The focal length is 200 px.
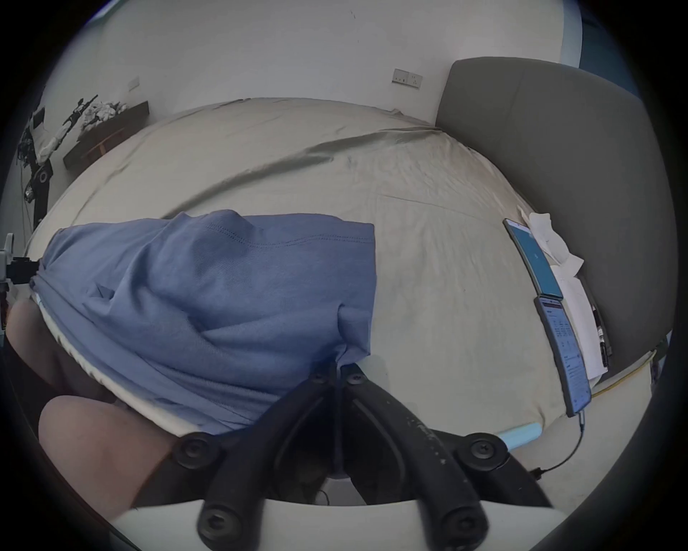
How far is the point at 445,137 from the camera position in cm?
69.9

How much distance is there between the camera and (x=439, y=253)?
200 mm

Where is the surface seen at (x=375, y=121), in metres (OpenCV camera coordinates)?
(0.115, -0.571, 0.604)

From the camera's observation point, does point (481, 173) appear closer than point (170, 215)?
No

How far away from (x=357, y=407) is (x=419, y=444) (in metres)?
0.030

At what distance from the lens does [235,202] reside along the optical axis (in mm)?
205

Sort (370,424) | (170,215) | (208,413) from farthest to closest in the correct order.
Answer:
1. (170,215)
2. (208,413)
3. (370,424)

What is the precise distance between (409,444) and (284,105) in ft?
3.617

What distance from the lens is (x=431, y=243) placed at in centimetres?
20.7

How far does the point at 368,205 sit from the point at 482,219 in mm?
196

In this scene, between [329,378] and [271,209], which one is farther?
[271,209]

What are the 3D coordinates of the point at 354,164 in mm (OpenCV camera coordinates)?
(17, -184, 302)

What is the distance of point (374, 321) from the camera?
14.5cm

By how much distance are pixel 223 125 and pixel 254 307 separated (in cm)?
66.6

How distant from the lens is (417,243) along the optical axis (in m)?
0.204

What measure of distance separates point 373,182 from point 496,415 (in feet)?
1.002

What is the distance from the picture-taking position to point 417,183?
0.963 ft

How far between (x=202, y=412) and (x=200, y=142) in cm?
54.8

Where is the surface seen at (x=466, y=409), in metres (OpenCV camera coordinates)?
(0.089, 0.098, 0.110)

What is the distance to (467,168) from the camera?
1.427 feet

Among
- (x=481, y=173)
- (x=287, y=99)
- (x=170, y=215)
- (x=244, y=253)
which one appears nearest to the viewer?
(x=244, y=253)

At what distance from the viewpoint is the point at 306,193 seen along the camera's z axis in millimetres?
230

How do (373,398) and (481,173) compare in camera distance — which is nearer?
(373,398)
